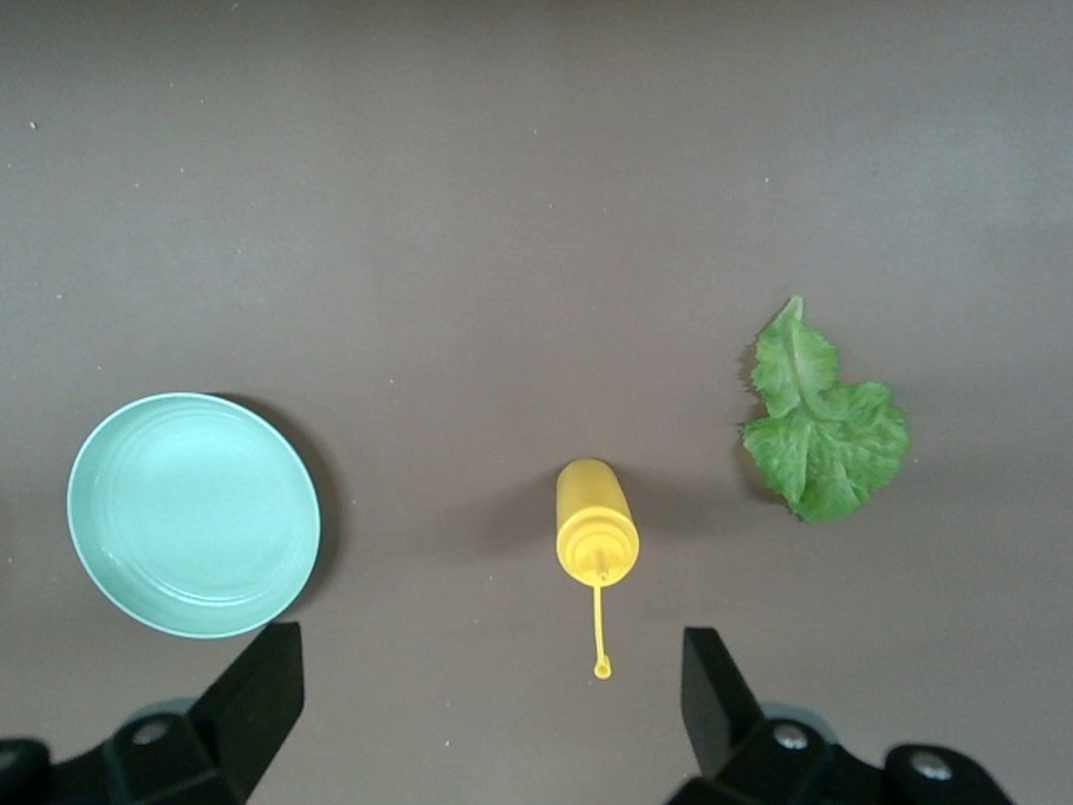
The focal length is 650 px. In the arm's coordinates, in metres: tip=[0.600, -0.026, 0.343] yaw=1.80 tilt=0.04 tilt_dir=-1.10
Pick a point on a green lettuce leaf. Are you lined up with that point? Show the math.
Green lettuce leaf: pixel (829, 443)
Where the gripper would land: (539, 426)
Error right in the picture ≈ 0.222 m
Error up in the picture ≈ -0.014 m
Picture right, in the arm's axes = (cos(yaw), sin(yaw)) = (cos(1.80), sin(1.80)) = (-0.227, 0.974)
Picture up, in the arm's axes = (-sin(yaw), cos(yaw)) = (-0.974, -0.227)
Move = error right · picture right + error up · picture up = 0.222 · (-0.227, 0.974) + (-0.014) · (-0.974, -0.227) = (-0.037, 0.219) m
Target = tip + move = (0.600, -0.026) + (-0.037, 0.219) = (0.563, 0.193) m
Distance to move = √((-0.037)² + 0.219²) = 0.222 m
Lined up (within 0.02 m)? 0.222 ≥ 0.02, so no
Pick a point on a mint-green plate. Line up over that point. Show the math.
Mint-green plate: pixel (191, 502)
Where the gripper would land: (539, 426)
Error right in the picture ≈ -0.282 m
Error up in the picture ≈ -0.059 m
Picture right, in the arm's axes = (cos(yaw), sin(yaw)) = (cos(1.80), sin(1.80)) = (-0.227, 0.974)
Picture up, in the arm's axes = (-sin(yaw), cos(yaw)) = (-0.974, -0.227)
Move = error right · picture right + error up · picture up = -0.282 · (-0.227, 0.974) + (-0.059) · (-0.974, -0.227) = (0.121, -0.261) m
Target = tip + move = (0.600, -0.026) + (0.121, -0.261) = (0.721, -0.287) m
Distance to move = √(0.121² + (-0.261)²) = 0.288 m
Lined up before moving (within 0.02 m)? 0.288 ≥ 0.02, so no
